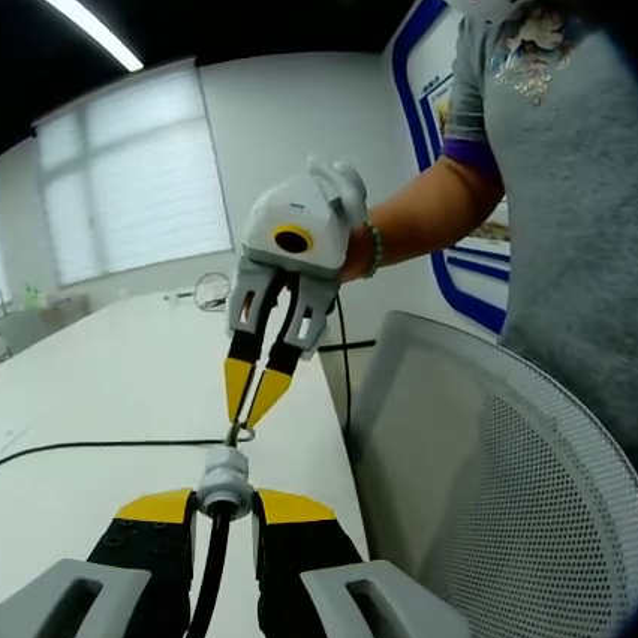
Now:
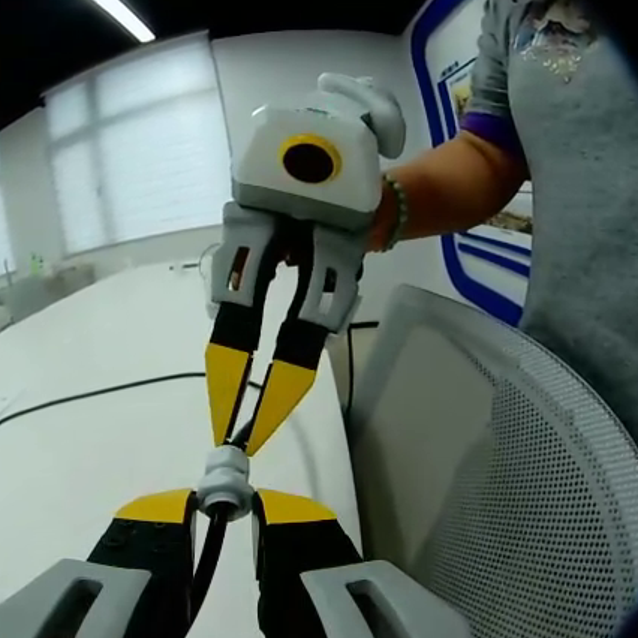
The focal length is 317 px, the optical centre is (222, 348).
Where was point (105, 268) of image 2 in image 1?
[99, 299]
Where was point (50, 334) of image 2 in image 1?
[50, 366]
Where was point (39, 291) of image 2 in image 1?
[36, 322]
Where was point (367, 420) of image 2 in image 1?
[367, 437]
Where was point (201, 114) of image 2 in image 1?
[190, 143]
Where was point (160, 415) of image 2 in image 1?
[169, 444]
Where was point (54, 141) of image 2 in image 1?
[46, 171]
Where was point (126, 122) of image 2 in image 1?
[116, 152]
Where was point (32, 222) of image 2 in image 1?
[25, 253]
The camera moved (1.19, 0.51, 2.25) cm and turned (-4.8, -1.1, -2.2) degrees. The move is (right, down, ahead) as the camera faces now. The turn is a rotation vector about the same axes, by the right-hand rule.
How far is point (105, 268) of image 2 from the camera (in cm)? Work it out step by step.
Same point in image 1: (99, 299)
Lens distortion: too large to triangulate
Depth by eye ≈ 268.0 cm
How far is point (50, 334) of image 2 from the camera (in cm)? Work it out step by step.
Same point in image 1: (50, 366)
Lens distortion: too large to triangulate
Depth by eye ≈ 92.2 cm
